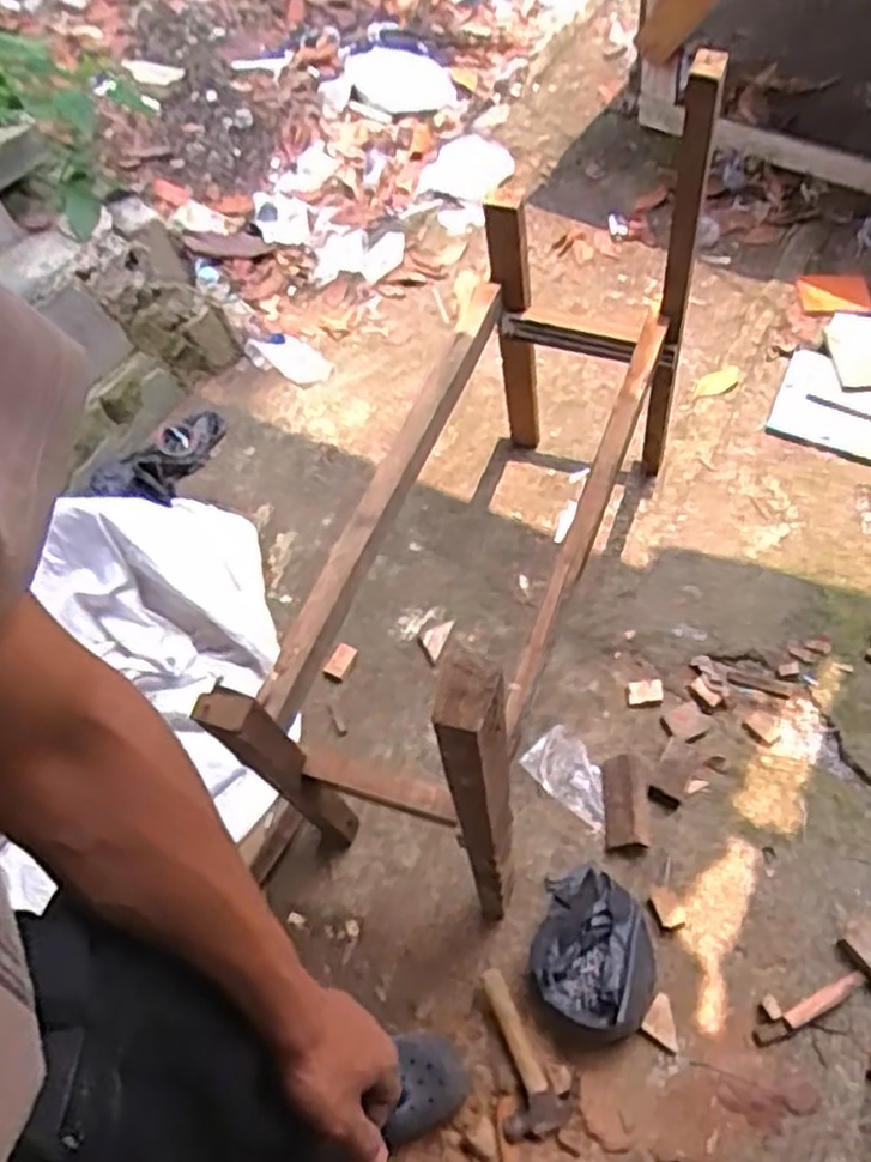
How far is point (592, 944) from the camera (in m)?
1.178
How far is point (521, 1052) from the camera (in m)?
1.171
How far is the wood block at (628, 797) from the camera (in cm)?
134.7
